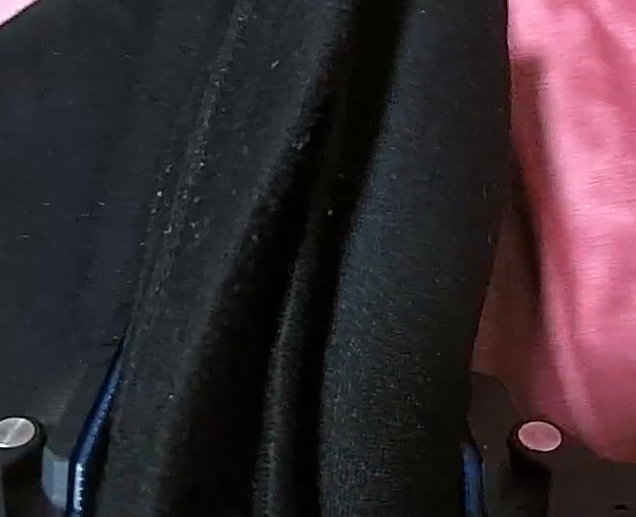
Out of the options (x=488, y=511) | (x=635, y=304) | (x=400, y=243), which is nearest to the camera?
(x=488, y=511)

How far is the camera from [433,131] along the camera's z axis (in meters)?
0.10

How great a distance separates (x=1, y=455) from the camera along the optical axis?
0.244 ft

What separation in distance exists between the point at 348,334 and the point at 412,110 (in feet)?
0.14

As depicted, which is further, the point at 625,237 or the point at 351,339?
the point at 625,237

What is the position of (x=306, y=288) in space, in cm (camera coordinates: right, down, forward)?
(-0.2, 0.5, 9.7)

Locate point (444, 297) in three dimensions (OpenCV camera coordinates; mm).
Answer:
(20, 7, 95)

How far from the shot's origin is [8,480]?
0.07 meters

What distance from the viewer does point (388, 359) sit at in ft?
0.29

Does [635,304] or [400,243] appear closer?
[400,243]

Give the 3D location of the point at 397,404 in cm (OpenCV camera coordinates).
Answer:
(1.2, 2.2, 8.7)

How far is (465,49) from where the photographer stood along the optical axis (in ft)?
0.36

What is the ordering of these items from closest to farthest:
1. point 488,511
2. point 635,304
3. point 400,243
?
1. point 488,511
2. point 400,243
3. point 635,304

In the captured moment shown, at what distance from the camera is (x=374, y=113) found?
0.11 m

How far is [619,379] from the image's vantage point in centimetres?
12.2

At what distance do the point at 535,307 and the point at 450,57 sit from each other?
0.06m

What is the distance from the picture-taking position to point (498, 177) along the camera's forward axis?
0.11 m

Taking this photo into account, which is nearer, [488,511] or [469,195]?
[488,511]

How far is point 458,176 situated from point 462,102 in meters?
0.02

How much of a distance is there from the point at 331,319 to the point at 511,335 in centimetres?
6.3

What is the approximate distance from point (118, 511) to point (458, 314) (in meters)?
0.06

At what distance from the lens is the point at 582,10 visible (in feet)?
0.50
